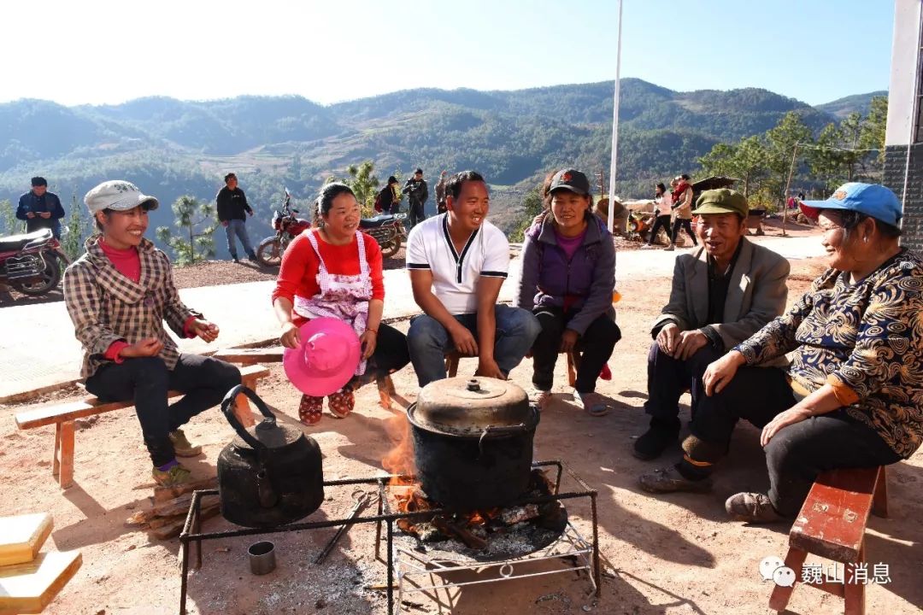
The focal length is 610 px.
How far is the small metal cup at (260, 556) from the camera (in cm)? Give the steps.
Edges: (262, 540), (262, 575)
Physical span ≈ 13.3 cm
Apparent span = 575 − 540 = 35 px
Distance from the camera = focal length × physical span ÷ apparent span = 610 × 13.3 ÷ 35 = 231.8 cm
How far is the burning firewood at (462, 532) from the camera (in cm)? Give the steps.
Edges: (433, 518), (486, 545)
Physical span ≈ 21.5 cm
Apparent span = √((486 − 433)² + (545 − 518)²) = 59 px
Distance from the camera = focal length × physical span ÷ apparent span = 610 × 21.5 ÷ 59 = 222.3 cm
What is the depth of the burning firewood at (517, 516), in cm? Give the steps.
Edges: (500, 519), (538, 510)
Physical span ≈ 14.9 cm
Apparent span = √((538 − 500)² + (519 − 510)²) = 39 px
Distance from the camera = focal length × physical span ÷ apparent span = 610 × 14.9 ÷ 39 = 233.1 cm
